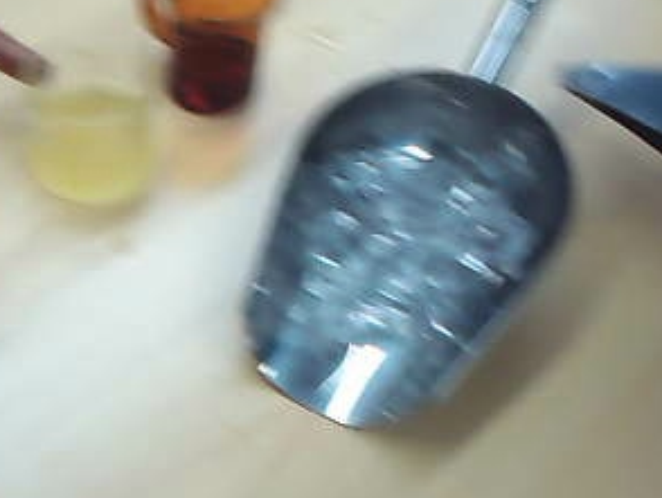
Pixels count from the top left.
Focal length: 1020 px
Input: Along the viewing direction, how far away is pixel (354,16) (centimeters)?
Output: roughly 59.6 centimeters
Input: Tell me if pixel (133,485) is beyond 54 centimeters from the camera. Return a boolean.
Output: false
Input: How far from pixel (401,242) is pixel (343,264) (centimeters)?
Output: roughly 2.7 centimeters
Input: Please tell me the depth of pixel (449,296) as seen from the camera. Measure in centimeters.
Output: roughly 43.4 centimeters
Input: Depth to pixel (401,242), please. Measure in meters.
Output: roughly 0.446 meters
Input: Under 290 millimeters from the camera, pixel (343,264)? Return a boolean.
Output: false
